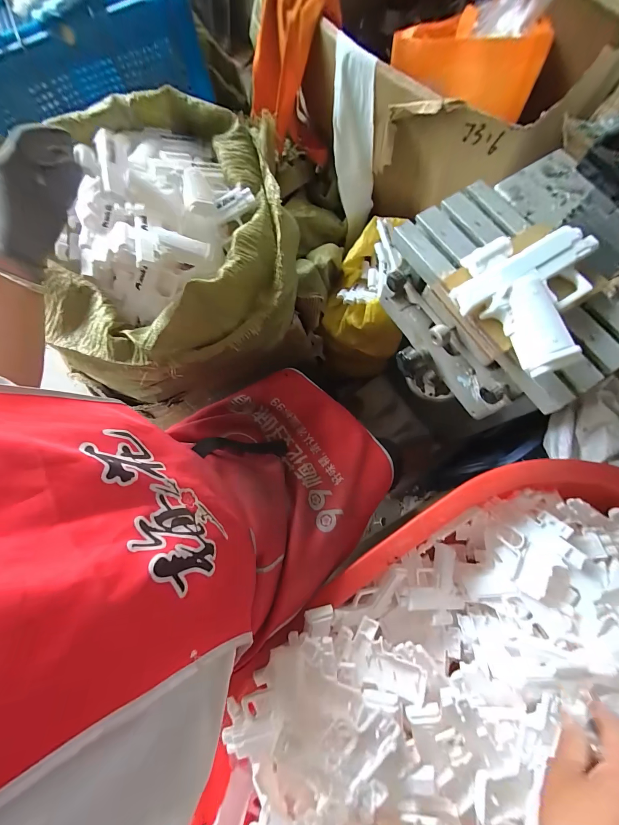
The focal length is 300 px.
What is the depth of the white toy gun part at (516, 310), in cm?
26.9
